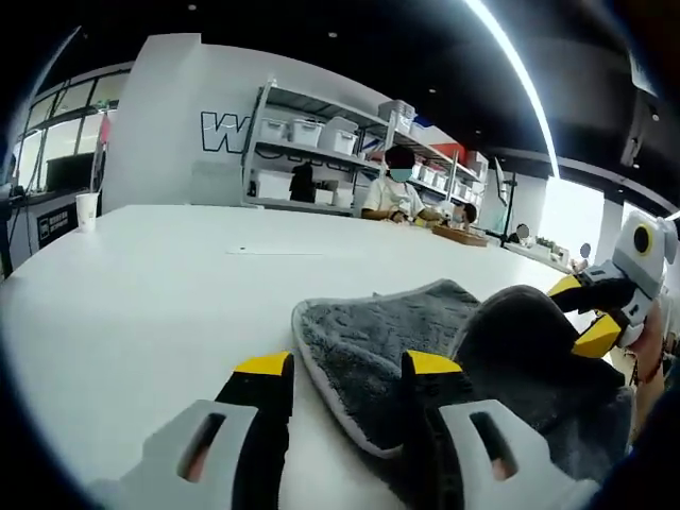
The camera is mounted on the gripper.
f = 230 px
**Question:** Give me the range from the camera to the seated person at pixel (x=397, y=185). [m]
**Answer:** 1.69 metres

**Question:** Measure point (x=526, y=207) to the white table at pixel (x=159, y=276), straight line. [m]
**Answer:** 6.07 metres

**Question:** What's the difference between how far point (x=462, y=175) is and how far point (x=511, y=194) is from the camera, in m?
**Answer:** 2.28 metres

